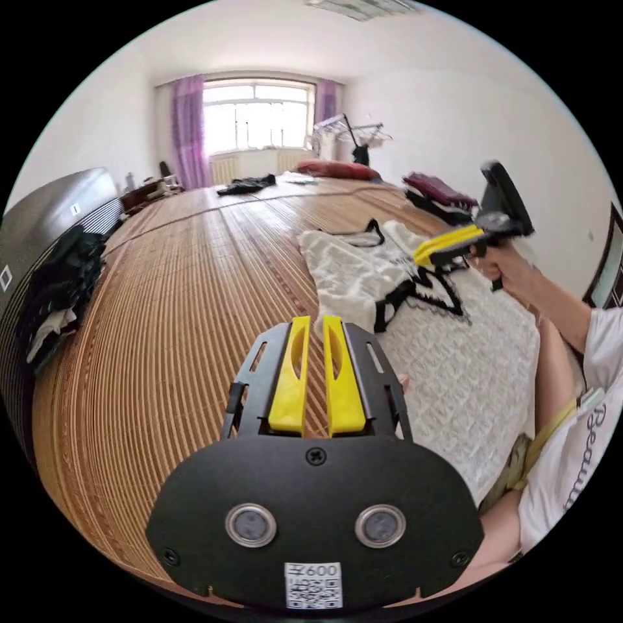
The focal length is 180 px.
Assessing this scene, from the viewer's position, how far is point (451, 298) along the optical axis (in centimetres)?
37.1

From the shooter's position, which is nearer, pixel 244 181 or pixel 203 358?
pixel 203 358

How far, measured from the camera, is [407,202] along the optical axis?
33.45 inches

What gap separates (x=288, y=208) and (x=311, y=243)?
1.328 ft

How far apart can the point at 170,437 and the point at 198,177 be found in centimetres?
456.9

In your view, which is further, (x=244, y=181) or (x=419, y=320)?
(x=244, y=181)

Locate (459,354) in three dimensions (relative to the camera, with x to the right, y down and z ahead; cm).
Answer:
(26.3, 6.6, 26.5)

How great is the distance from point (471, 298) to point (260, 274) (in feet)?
1.778

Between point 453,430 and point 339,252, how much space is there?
1.296 feet

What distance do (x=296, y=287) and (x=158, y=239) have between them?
628 mm

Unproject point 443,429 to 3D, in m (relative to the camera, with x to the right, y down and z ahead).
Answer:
(0.175, 0.152, 0.182)

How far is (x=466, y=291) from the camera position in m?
0.399

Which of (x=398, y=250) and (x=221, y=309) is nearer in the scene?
(x=221, y=309)

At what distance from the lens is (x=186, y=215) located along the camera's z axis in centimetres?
66.2

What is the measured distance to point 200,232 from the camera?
52.4 centimetres

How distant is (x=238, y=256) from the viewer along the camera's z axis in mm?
428

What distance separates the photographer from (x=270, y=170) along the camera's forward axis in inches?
131.04

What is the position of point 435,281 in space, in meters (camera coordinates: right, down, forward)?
(0.316, -0.095, 0.413)

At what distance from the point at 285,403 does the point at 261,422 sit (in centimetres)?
1.2

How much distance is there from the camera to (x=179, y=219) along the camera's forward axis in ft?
2.115

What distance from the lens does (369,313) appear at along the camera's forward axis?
0.897 ft

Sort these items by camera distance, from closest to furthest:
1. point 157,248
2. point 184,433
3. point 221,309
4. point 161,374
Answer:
point 184,433
point 161,374
point 221,309
point 157,248

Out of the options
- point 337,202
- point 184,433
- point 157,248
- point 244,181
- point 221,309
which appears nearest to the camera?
point 184,433
